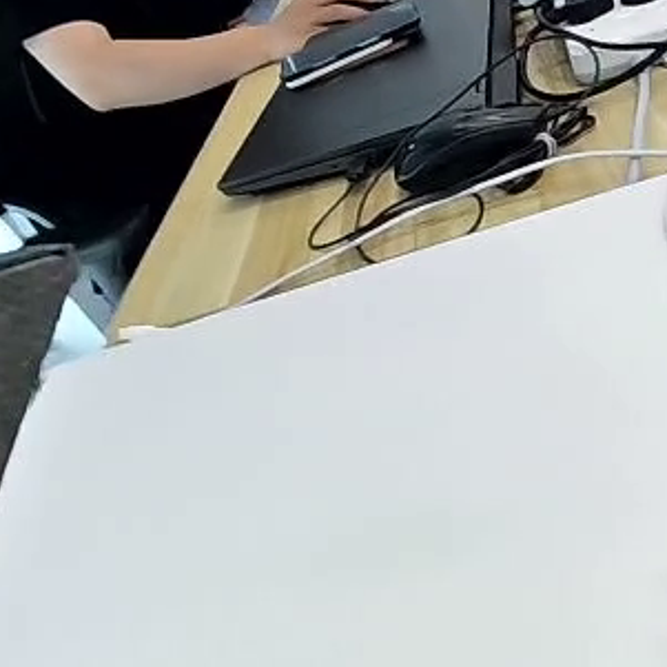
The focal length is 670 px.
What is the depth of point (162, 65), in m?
0.855
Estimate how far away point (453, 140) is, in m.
0.439
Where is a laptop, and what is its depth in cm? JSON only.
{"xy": [313, 149], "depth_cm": 53.8}
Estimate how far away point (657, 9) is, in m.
0.489
